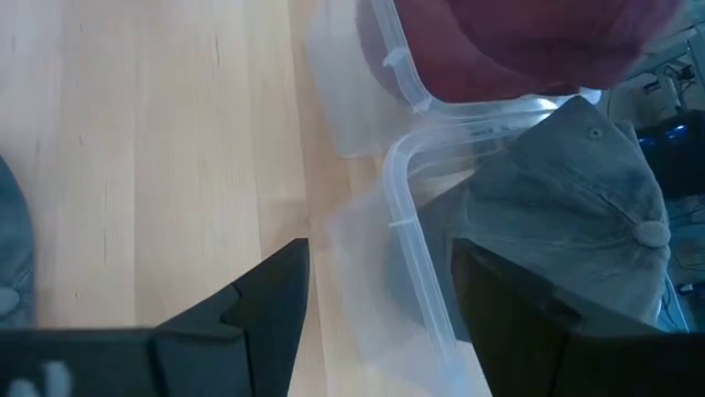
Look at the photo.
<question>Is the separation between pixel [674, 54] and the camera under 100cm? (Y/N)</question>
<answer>N</answer>
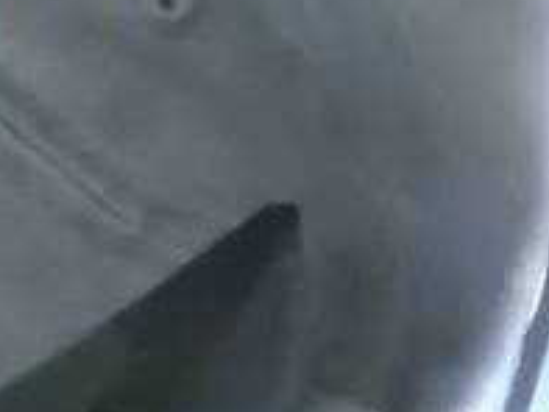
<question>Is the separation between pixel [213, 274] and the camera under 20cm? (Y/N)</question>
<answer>Y</answer>
